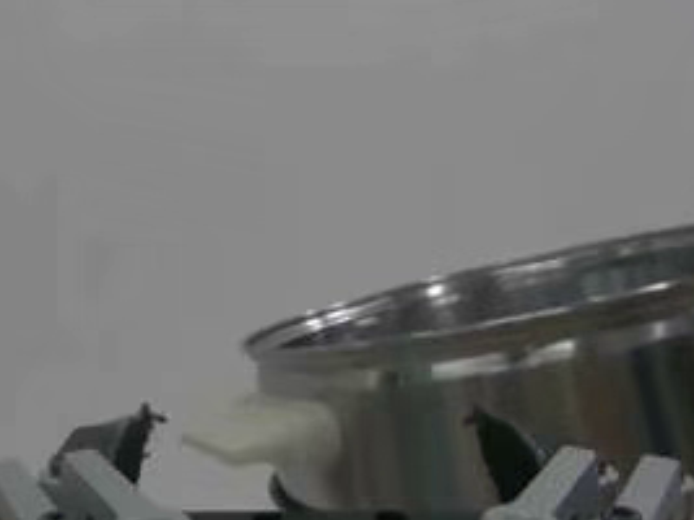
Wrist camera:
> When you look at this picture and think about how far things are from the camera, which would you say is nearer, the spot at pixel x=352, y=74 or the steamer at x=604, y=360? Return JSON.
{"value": "steamer at x=604, y=360"}
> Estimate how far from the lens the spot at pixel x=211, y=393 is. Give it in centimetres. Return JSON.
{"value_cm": 73.7}
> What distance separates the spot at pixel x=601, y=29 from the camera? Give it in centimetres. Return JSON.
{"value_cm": 86.0}
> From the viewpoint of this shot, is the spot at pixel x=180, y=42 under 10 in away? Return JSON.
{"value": false}
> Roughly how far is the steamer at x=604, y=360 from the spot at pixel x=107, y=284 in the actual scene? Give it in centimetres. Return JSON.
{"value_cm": 50.5}
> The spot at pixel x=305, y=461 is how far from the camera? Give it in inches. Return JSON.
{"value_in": 13.3}
